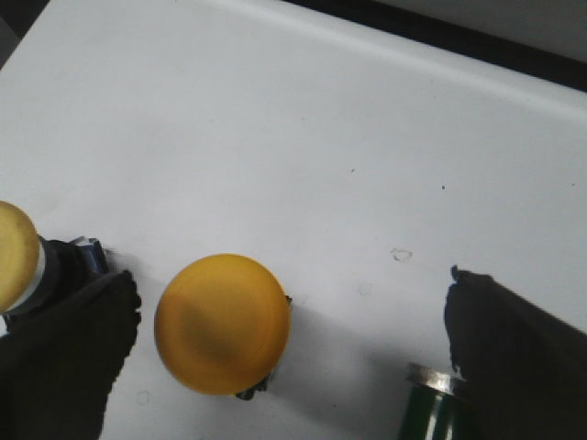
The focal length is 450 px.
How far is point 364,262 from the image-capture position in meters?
0.206

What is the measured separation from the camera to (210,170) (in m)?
0.223

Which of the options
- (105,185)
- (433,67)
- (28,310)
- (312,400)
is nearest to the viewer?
(28,310)

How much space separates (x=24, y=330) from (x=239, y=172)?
154mm

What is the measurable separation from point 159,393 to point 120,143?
0.121 m

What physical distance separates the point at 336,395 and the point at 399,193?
95mm

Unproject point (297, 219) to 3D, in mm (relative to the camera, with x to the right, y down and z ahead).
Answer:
(2, 9, 213)

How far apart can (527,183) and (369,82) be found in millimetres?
93

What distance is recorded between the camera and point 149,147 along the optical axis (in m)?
0.228

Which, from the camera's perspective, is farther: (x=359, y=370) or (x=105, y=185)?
(x=105, y=185)

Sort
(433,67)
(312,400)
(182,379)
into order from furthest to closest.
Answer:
(433,67) > (312,400) > (182,379)

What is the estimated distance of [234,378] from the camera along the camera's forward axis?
0.121 meters

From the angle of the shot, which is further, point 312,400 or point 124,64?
point 124,64

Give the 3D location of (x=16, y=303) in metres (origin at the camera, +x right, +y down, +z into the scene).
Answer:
(-0.083, 0.031, 0.136)

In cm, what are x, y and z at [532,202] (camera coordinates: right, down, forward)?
(11.3, 0.1, 21.5)

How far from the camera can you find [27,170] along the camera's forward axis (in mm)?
224

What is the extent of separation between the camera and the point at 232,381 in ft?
0.396

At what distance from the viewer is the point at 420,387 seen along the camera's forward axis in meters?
0.128

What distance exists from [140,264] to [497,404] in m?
0.164

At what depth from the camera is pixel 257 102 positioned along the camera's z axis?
23.6cm

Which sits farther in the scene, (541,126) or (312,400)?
(541,126)

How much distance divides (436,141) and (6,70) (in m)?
0.231

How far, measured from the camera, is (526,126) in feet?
0.750
